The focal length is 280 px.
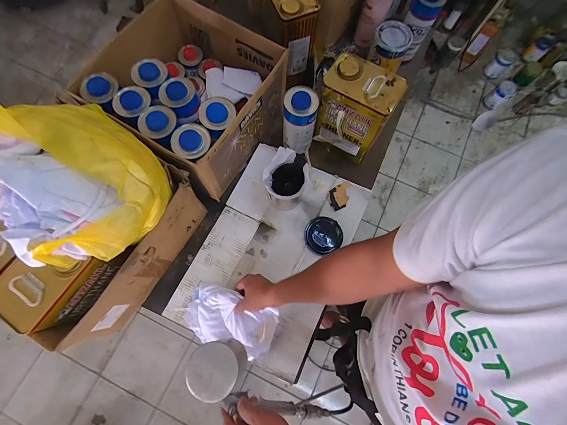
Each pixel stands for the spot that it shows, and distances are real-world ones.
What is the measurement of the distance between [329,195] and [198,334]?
0.484m

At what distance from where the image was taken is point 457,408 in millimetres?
273

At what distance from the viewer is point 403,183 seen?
1574mm

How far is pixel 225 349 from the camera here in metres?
0.418

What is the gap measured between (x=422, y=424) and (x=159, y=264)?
0.574 meters

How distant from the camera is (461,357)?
262 mm

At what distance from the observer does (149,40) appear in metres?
0.756

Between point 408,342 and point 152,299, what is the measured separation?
1.952ft

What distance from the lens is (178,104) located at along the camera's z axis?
63.3cm

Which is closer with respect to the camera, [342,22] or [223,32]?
[223,32]

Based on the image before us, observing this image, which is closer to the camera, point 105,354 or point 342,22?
point 342,22

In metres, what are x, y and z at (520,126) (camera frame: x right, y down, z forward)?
(1.444, -0.522, 1.693)

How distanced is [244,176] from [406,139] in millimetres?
1258

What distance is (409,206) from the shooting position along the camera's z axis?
1534 mm

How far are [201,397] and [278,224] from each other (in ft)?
1.433

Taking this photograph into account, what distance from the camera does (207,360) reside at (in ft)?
1.339

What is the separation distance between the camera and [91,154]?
0.423 meters

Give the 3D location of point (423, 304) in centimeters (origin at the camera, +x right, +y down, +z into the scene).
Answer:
(19.3, 12.7, 38.2)

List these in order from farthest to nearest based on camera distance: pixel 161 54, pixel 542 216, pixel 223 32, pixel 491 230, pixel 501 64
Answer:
1. pixel 501 64
2. pixel 161 54
3. pixel 223 32
4. pixel 491 230
5. pixel 542 216

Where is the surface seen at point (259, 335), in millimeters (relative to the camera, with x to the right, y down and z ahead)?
(-57, 292, 657)

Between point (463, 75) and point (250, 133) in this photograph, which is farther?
point (463, 75)

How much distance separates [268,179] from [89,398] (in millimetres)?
1314

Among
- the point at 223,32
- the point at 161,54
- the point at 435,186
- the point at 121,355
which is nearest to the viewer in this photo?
the point at 223,32
